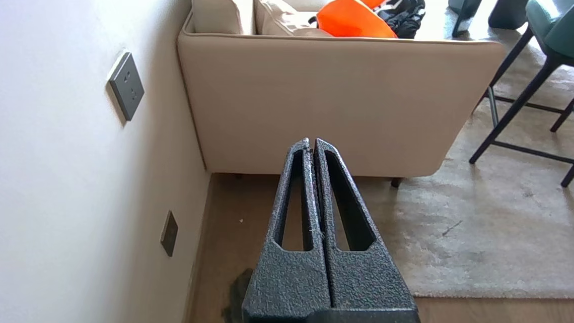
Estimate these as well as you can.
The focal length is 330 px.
Is the separation between the spot at pixel (258,42) and the camera under 0.3 meters? no
Tell me the distance from the viewpoint to the spot at pixel (551,265). Measure in m. Round it. Roughly 1.15 meters.
From the camera's point of view, is the spot at pixel (486,212) or the spot at pixel (495,283) farther away? That would be the spot at pixel (486,212).
How much distance separates the camera from the spot at pixel (541,82) in m? Round it. The camera is 1.16 meters from the spot at pixel (541,82).
What's the 3D distance the spot at pixel (551,265) to the spot at pixel (495,283) in m? Round it. Around 0.24 meters.
